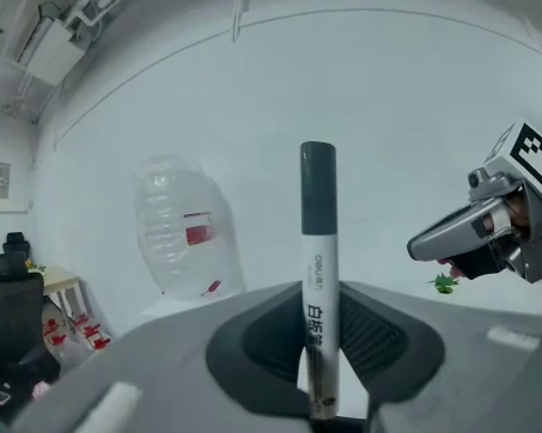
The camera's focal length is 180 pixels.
Determine whether the surface at (389, 109) is positioned at a distance of less than 100 cm from the camera. Answer in JSON.

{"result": true}

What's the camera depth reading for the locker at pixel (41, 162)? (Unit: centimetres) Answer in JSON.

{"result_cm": null}

How far off is the surface at (320, 241) from the surface at (365, 50)? (Unit: centimetres) Answer in JSON.

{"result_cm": 94.5}

Now determine: the marker at pixel (317, 280) or the surface at (444, 81), which is farther from the camera? Answer in JSON.

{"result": "surface at (444, 81)"}

